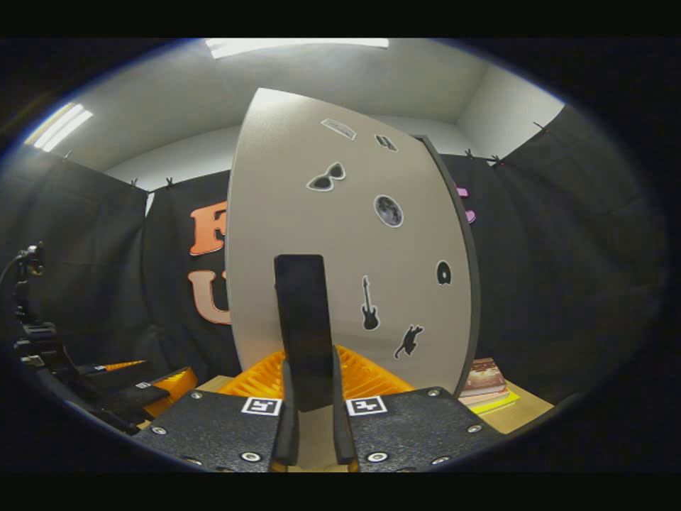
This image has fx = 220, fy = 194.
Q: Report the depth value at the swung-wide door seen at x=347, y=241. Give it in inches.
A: About 6.5 inches
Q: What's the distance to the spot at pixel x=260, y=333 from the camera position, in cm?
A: About 12.0 centimetres
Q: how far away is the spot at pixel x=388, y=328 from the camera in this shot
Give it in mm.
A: About 168 millimetres
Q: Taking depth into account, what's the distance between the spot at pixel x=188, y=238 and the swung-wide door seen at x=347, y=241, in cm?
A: About 75.2 centimetres
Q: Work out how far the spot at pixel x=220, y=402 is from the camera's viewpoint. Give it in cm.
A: About 5.3 centimetres
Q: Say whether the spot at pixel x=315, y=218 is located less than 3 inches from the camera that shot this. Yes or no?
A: No
